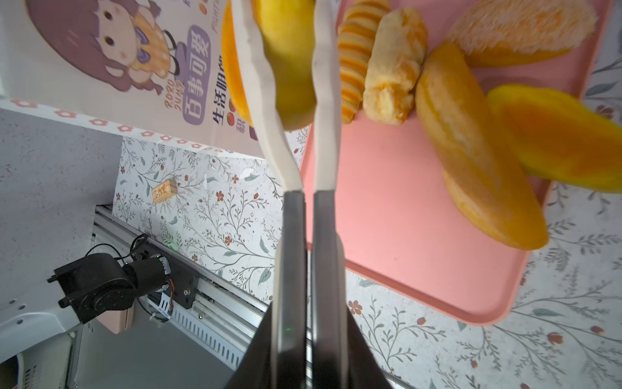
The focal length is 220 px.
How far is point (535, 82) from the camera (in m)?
0.222
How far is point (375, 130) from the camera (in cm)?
28.6
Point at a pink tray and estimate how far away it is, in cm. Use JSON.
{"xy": [415, 247], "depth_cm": 26.3}
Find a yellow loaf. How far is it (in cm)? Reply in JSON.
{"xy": [400, 46], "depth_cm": 22.3}
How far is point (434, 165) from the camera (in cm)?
25.8
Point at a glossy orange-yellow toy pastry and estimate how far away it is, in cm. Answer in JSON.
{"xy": [489, 188], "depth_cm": 18.6}
